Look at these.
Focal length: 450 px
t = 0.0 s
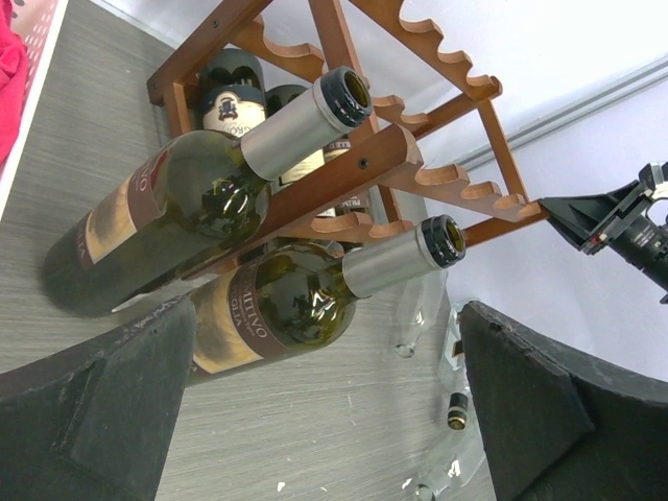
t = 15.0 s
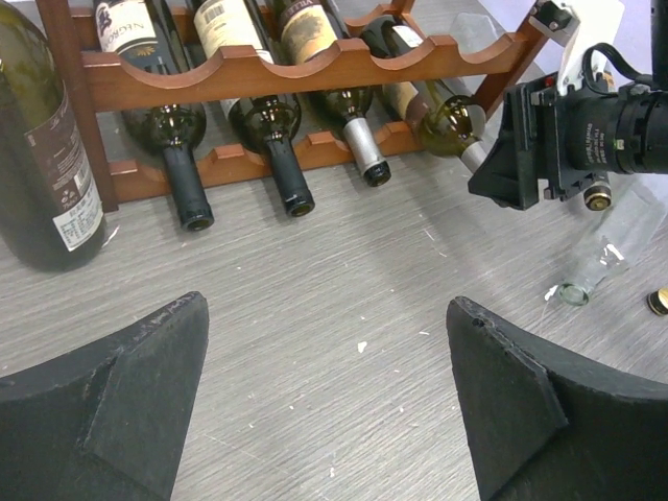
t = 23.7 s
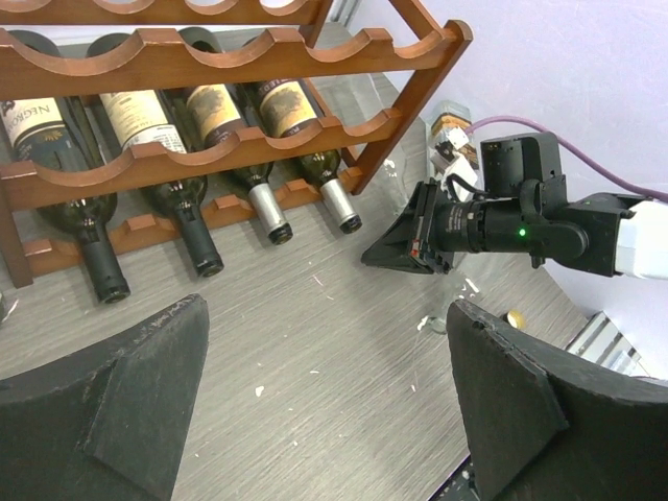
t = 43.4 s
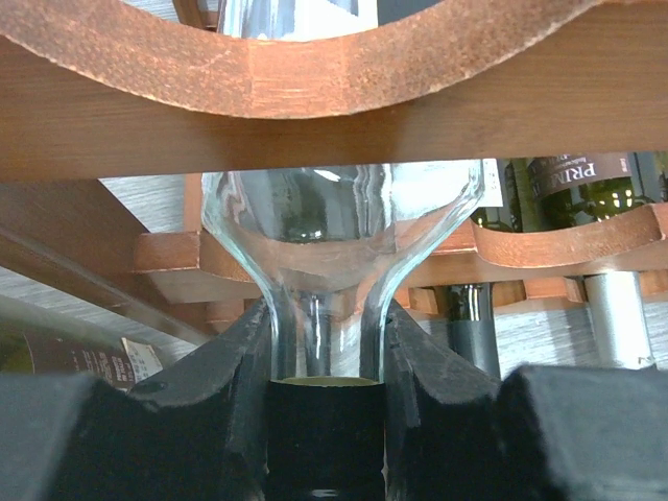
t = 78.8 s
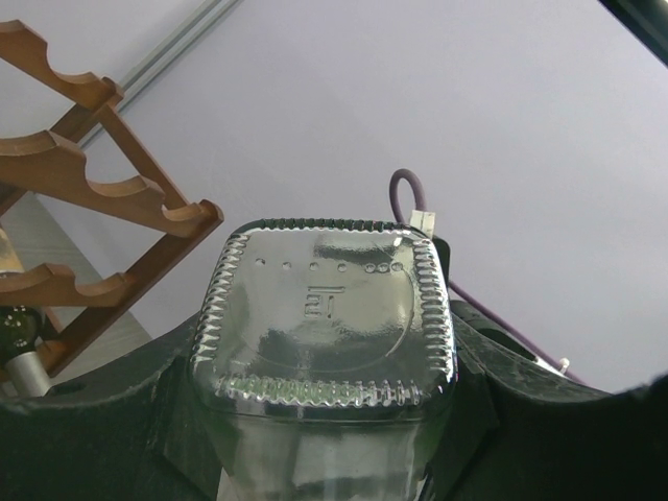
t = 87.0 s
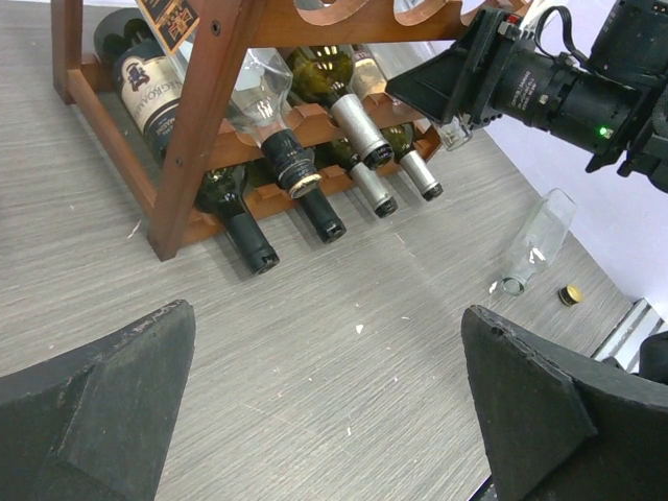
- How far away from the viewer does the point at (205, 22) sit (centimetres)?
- 25.1 centimeters.
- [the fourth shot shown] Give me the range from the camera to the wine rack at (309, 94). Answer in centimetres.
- 6.7 centimeters.
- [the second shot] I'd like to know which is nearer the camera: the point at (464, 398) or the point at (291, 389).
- The point at (464, 398).
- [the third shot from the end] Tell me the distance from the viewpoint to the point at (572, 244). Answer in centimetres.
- 17.8 centimeters.
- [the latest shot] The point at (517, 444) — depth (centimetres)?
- 10.1 centimeters.
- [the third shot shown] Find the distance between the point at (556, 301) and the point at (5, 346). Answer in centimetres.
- 71.8 centimeters.
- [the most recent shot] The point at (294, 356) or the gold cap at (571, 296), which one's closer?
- The point at (294, 356).
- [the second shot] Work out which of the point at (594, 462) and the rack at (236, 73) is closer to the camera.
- The point at (594, 462).
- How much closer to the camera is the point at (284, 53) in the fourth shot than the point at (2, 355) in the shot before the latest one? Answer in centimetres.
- 34.8 centimeters.
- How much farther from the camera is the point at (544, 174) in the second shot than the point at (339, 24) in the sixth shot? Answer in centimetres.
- 7.8 centimeters.
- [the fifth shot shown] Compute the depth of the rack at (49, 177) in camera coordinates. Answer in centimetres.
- 28.5 centimeters.
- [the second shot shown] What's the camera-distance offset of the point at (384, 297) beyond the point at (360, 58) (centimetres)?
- 6.1 centimeters.
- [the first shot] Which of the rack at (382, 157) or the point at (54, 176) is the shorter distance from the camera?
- The rack at (382, 157).
